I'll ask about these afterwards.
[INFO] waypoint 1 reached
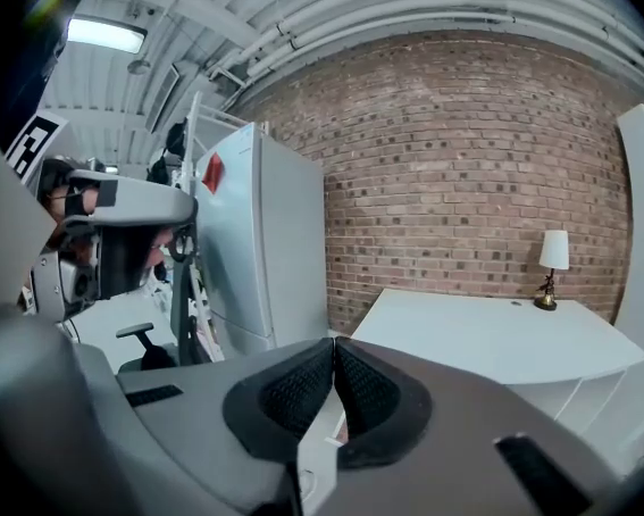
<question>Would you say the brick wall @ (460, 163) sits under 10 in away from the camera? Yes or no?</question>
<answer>no</answer>
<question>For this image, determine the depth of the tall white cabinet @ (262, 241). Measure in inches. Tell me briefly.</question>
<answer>Close to 24.9 in.</answer>
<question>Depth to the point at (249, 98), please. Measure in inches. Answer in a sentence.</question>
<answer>It's about 51.8 in away.</answer>
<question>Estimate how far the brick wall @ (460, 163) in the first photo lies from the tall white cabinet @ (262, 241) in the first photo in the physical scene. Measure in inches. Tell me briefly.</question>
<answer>approx 40.6 in</answer>
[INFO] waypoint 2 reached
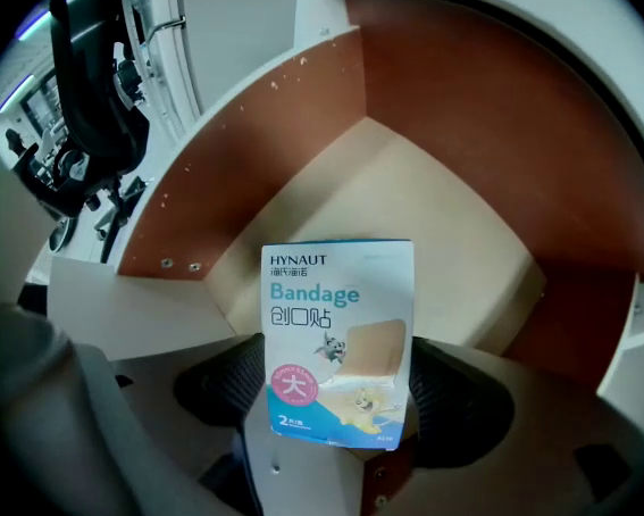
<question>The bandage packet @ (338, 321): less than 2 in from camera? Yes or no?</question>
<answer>no</answer>
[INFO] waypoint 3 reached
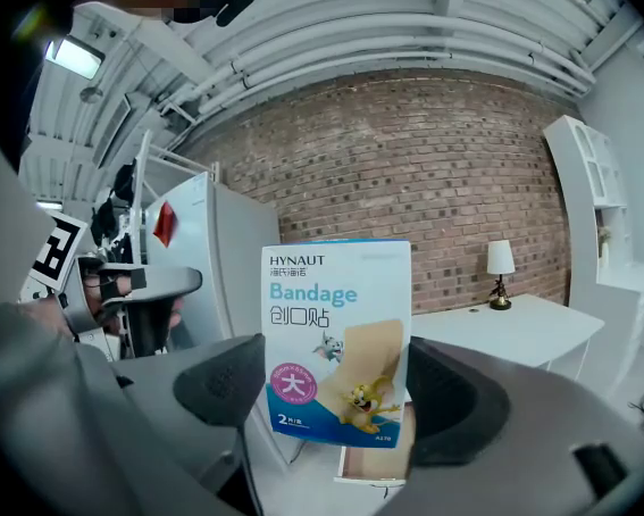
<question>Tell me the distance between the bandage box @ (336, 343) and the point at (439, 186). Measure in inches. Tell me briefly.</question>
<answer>Somewhere around 44.5 in.</answer>
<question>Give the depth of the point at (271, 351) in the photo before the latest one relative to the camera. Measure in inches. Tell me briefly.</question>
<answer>Maybe 3.2 in.</answer>
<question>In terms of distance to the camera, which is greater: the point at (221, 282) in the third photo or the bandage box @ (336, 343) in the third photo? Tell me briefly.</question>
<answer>The point at (221, 282) in the third photo.</answer>
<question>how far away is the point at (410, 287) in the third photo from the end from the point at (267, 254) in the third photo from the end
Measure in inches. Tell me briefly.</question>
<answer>Roughly 31.1 in in a straight line.</answer>
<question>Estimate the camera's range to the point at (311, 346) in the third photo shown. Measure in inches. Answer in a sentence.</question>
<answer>The camera is 3.2 in from the point at (311, 346) in the third photo shown.</answer>
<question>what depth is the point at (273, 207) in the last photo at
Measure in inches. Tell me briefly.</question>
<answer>44.2 in or so.</answer>
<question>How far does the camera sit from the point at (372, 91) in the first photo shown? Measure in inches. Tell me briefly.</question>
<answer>Estimated at 30.8 in.</answer>
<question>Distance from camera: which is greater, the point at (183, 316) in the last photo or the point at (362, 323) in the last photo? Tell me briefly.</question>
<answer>the point at (183, 316) in the last photo</answer>
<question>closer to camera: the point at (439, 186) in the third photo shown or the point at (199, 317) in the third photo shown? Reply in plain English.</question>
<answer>The point at (199, 317) in the third photo shown, by the look of it.</answer>
